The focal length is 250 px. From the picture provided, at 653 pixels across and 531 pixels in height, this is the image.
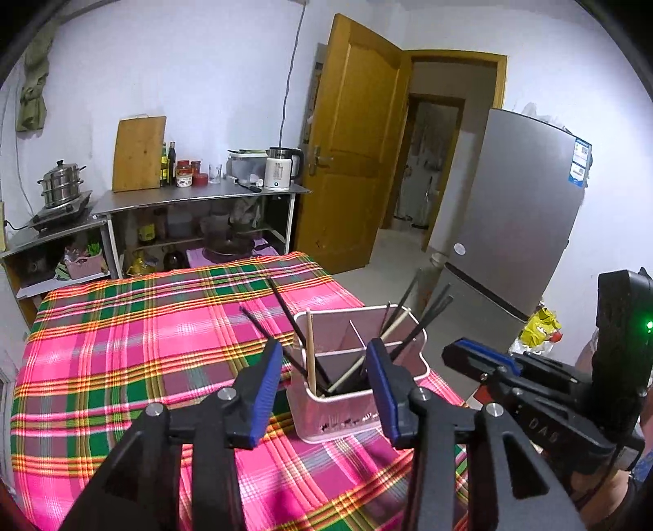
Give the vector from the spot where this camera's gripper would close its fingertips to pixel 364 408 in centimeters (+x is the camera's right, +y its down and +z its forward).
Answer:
(4.7, 10.8, 12.3)

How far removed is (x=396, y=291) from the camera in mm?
1990

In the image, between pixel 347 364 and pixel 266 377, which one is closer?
pixel 266 377

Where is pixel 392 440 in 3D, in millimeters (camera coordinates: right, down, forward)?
(22, 50, 65)

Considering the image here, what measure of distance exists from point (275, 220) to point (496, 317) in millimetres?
1428

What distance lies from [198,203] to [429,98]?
2.909 metres

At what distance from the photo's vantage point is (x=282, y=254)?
5.066ft

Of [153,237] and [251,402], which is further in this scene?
[153,237]

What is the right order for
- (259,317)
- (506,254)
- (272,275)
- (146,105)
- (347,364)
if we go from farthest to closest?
1. (146,105)
2. (506,254)
3. (272,275)
4. (259,317)
5. (347,364)

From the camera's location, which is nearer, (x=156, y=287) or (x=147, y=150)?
(x=156, y=287)

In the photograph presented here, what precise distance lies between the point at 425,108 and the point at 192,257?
3.352m

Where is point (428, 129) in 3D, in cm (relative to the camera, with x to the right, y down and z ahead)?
(147.3, -211.6, 281.9)

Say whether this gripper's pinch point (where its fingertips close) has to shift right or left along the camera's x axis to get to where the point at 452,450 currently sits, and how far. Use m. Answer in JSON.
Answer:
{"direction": "right", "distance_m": 0.036}

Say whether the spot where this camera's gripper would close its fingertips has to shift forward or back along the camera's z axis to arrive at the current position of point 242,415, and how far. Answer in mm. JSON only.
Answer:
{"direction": "back", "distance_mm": 60}

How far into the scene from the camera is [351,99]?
1291 millimetres

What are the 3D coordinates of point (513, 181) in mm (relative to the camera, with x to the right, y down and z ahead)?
(749, -389, 721)

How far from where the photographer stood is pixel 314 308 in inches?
19.73

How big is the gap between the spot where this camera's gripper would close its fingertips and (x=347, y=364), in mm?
148

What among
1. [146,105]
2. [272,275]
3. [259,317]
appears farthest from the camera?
[146,105]

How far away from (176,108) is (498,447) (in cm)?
171.0

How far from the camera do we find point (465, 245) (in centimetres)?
97.1

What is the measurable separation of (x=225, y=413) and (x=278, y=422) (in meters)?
0.260

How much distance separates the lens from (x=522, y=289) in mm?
778

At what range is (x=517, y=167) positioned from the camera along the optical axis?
2.250 feet

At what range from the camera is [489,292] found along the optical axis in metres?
0.906

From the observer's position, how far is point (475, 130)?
196.7 cm

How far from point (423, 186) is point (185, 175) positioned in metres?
3.474
